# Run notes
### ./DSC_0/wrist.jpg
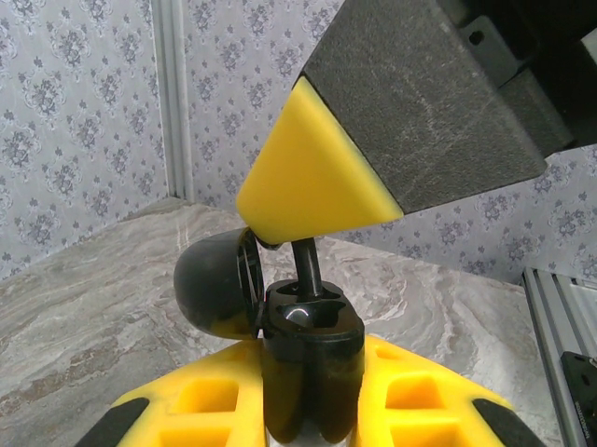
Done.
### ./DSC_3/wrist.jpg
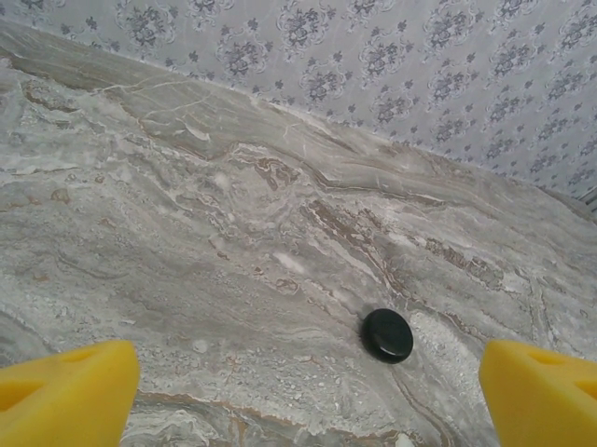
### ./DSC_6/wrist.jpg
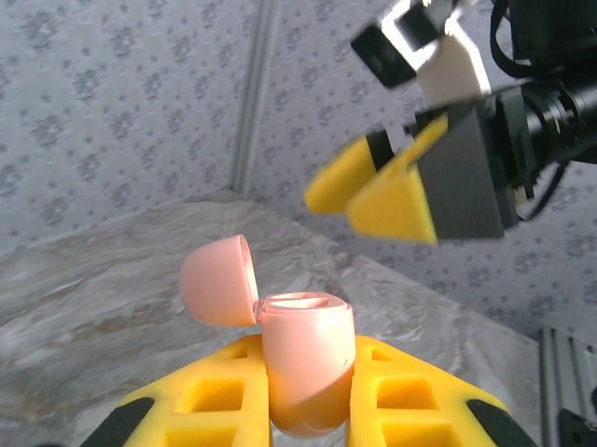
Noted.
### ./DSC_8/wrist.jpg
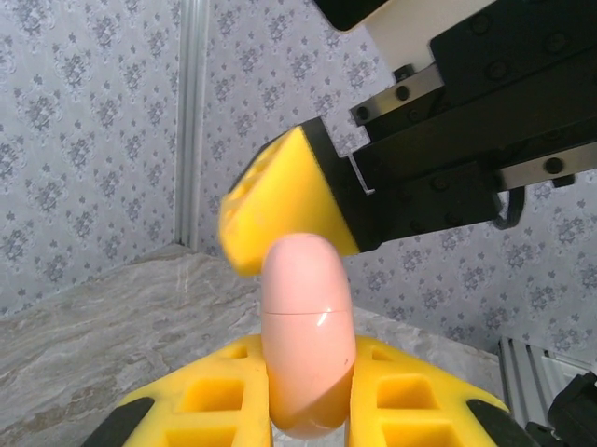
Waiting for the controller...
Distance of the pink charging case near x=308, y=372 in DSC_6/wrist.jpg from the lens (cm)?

7.0cm

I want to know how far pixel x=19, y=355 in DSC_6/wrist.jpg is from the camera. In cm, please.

38.3cm

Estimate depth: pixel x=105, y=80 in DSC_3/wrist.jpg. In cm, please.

39.6cm

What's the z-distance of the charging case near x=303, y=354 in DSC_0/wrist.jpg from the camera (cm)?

6.3cm

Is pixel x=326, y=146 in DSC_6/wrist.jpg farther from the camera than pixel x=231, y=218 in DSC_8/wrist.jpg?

yes

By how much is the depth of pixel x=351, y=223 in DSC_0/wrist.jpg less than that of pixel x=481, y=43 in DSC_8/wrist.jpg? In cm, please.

3.4cm

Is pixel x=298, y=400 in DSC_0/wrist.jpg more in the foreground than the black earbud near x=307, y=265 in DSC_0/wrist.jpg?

yes

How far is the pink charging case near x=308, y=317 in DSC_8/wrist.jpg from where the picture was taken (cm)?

7.1cm

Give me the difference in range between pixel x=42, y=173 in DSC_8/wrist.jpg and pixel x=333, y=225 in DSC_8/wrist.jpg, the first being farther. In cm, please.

41.8cm

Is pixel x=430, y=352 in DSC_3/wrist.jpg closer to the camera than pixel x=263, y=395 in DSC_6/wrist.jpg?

no

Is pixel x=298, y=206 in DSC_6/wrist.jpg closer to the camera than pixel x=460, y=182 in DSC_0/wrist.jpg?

no

